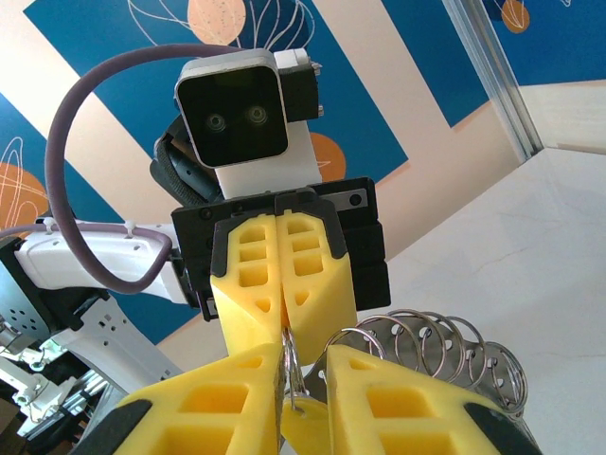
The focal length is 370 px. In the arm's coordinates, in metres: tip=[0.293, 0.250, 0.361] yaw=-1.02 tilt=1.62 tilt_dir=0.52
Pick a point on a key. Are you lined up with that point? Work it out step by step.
Key: at (305, 425)
Where the gripper would land, going straight down: below the image
Error right in the image ≈ -0.014 m
Error up in the image ≈ 0.002 m
Image right, in the arm's axes = (cos(yaw), sin(yaw)) = (cos(-1.02), sin(-1.02)) = (0.523, -0.852)
Image up, in the arm's axes = (-sin(yaw), cos(yaw)) = (0.852, 0.523)
Move = error right × image right + error up × image up = -0.014 × (0.523, -0.852) + 0.002 × (0.852, 0.523) = (-0.006, 0.013) m
Goal = tip + move = (0.293, 0.250) + (-0.006, 0.013) = (0.287, 0.263) m
Length of the move = √((-0.006)² + 0.013²) = 0.014 m
Lined up (within 0.02 m)? 0.014 < 0.02, so yes
